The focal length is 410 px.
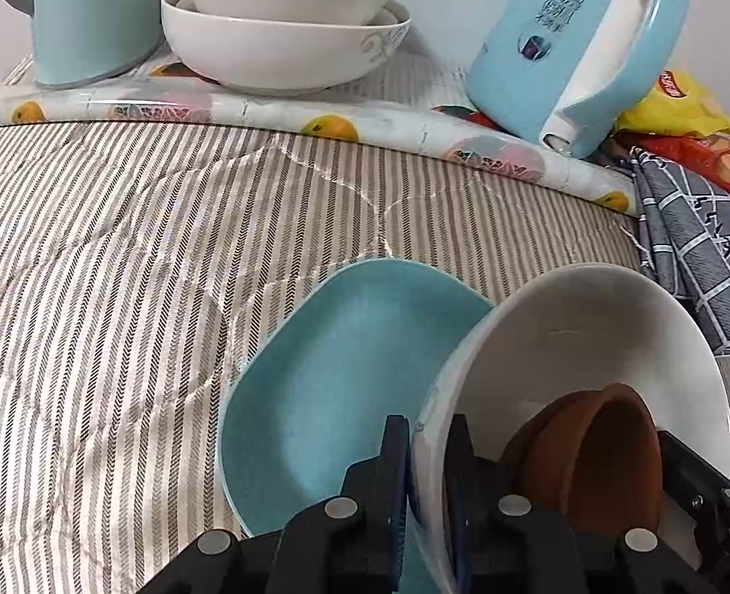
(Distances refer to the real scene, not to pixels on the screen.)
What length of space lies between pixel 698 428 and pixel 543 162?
0.234m

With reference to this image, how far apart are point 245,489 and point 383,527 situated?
74 millimetres

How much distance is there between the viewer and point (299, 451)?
0.151m

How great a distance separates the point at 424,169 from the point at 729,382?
0.334 metres

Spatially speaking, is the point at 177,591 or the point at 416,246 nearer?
the point at 177,591

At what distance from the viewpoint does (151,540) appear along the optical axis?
0.436 feet

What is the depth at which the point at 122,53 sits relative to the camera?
0.843 feet

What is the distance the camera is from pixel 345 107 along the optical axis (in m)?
0.264

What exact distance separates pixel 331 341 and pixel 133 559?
0.434 feet

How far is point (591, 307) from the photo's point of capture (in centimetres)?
12.0

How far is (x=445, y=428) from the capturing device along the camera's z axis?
0.084 m

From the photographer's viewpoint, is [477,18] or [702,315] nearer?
[702,315]

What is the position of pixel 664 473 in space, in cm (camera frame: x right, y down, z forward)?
(10.6, 6.3, 10.9)

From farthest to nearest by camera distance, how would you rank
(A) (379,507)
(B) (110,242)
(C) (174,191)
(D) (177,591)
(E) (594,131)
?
(E) (594,131), (C) (174,191), (B) (110,242), (A) (379,507), (D) (177,591)

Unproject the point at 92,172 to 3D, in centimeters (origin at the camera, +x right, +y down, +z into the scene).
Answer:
(-18.0, -8.2, 21.7)

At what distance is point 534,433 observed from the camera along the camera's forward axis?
9.7 cm

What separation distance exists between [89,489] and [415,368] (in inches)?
6.37

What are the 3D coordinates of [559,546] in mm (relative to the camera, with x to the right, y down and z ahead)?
(34, 45, 58)

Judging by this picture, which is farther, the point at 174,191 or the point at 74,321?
the point at 174,191

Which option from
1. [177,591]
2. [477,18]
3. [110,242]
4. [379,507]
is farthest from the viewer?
[477,18]

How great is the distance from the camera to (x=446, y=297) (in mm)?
187

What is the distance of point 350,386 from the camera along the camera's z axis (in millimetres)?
171

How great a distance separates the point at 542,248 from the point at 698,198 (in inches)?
7.61
